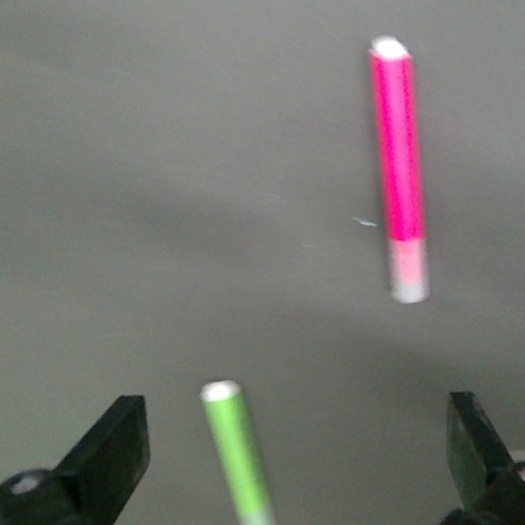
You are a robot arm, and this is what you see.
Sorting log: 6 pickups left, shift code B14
How far in the gripper's pointing direction does the pink marker located at x=398, y=165 lie beyond the fingertips? In cm, please. No need to be exact. 10 cm
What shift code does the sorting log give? The shift code is B14.
Please tell me if, in the camera image, the end effector must shift up or down to be aimed at the pink marker located at x=398, y=165. Up
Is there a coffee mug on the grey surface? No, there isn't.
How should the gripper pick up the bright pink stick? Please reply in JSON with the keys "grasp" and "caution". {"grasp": "close the fingers across its narrow middle", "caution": "squeeze gently so it does not roll or slip"}
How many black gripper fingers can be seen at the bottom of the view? Two
The pink marker located at x=398, y=165 sideways from the fingers: how far? In cm, please. No need to be exact. Right 4 cm
